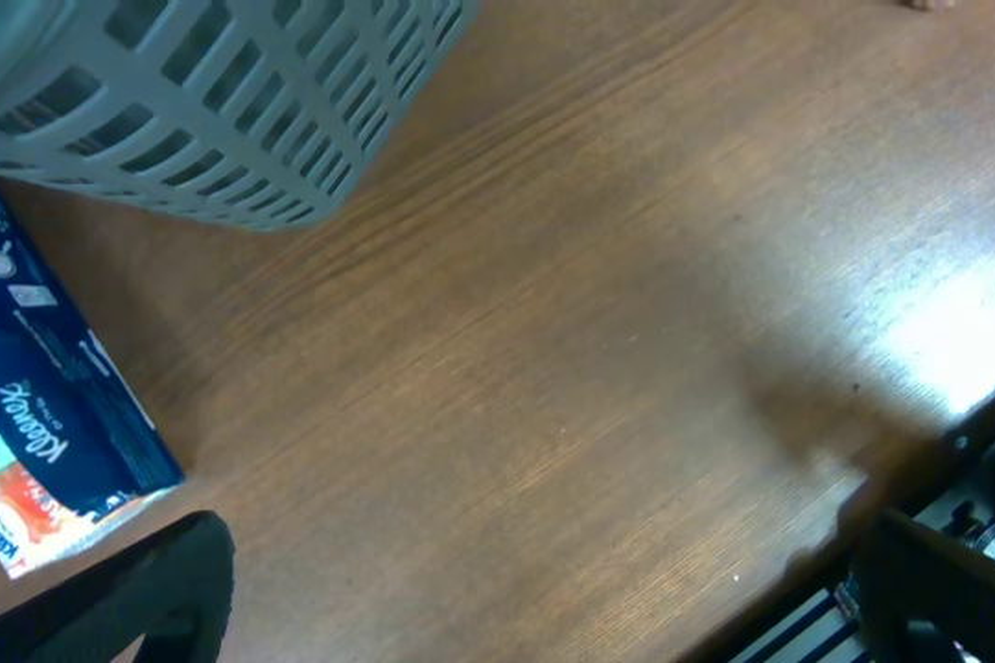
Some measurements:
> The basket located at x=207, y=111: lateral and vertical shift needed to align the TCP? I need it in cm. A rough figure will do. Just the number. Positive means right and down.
-11, -5
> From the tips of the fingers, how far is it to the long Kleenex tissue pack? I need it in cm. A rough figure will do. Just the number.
33
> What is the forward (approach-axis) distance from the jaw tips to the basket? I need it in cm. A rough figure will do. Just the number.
13
